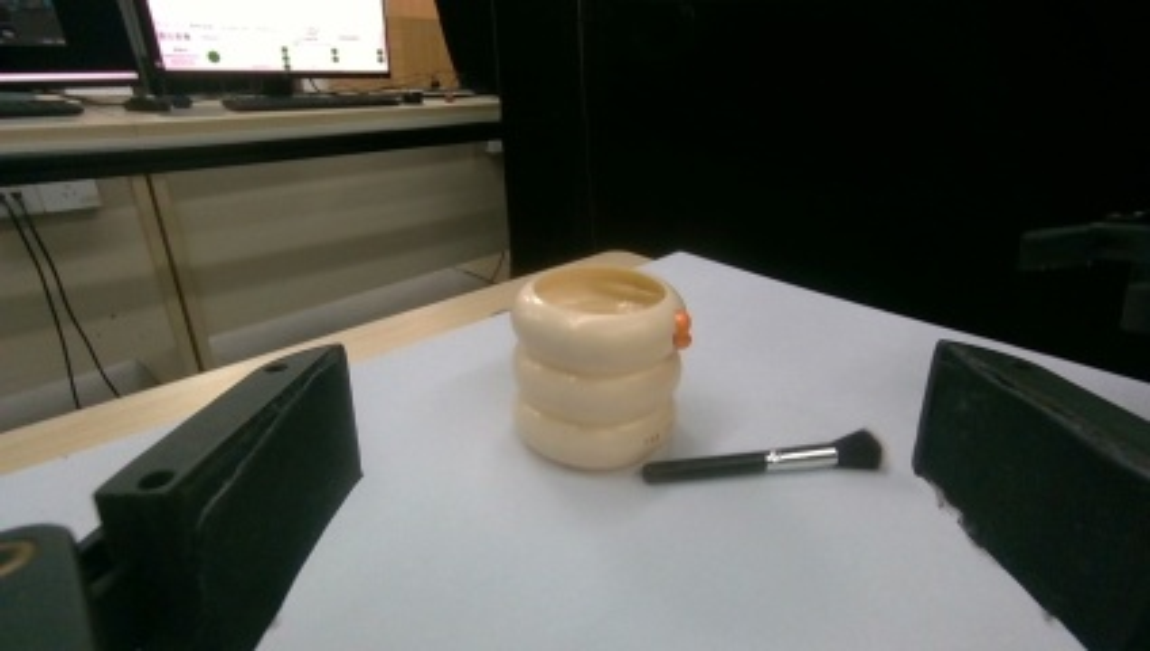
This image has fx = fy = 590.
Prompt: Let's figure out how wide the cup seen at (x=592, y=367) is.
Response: Approximately 9.4 centimeters.

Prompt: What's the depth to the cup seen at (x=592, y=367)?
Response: I'd estimate 31.5 centimeters.

